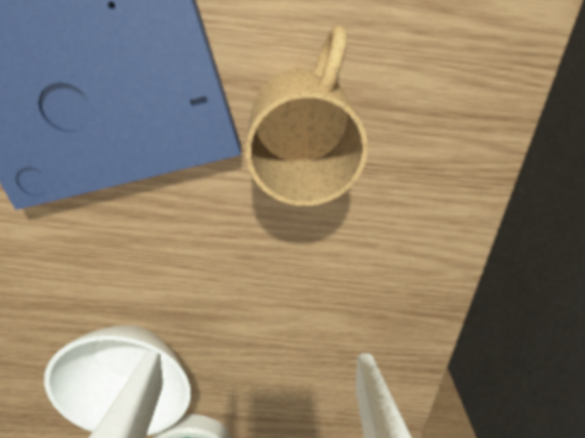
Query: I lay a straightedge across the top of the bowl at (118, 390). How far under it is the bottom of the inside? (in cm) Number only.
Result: 4
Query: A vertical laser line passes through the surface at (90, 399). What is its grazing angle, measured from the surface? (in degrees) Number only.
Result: 33
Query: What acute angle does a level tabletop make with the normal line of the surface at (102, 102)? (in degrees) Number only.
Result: 90
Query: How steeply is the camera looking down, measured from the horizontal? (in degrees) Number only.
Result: 59
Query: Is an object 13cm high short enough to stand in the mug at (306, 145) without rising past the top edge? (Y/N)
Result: N
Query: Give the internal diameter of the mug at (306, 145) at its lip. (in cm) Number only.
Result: 7
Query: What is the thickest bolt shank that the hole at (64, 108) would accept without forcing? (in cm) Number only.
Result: 4
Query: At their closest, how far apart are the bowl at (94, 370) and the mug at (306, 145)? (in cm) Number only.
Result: 19
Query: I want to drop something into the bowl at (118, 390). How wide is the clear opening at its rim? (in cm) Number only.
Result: 13
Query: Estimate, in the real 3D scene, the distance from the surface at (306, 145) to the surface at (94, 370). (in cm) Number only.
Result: 32
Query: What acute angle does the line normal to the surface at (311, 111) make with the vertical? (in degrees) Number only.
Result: 0
